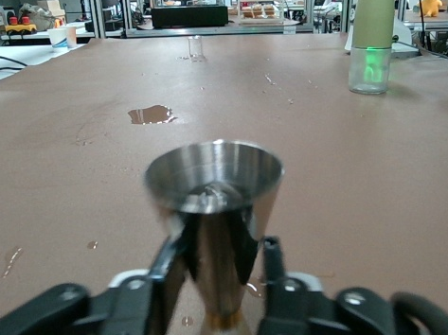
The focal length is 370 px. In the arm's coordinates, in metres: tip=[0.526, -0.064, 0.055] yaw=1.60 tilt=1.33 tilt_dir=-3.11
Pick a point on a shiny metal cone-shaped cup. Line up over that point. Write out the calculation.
Shiny metal cone-shaped cup: pixel (214, 190)
Going straight down, the gripper lands at: (222, 267)
Gap right in the image ≈ 0.001 m
Gap up in the image ≈ -0.014 m, after correcting for the viewing angle (in raw pixels, the point is above the landing spot)
Image right, in the arm's axes = (cos(yaw), sin(yaw)) = (cos(1.60), sin(1.60)) = (-0.029, 1.000)
Image up, in the arm's axes = (-sin(yaw), cos(yaw)) = (-1.000, -0.029)
Move = gap right × image right + gap up × image up = 0.001 × (-0.029, 1.000) + (-0.014) × (-1.000, -0.029) = (0.014, 0.001) m
Target = tip + move = (0.526, -0.064) + (0.014, 0.001) = (0.540, -0.063) m
Distance to move = √(0.014² + 0.001²) = 0.014 m
Lined up before moving (within 0.02 m)? 0.014 < 0.02, so yes
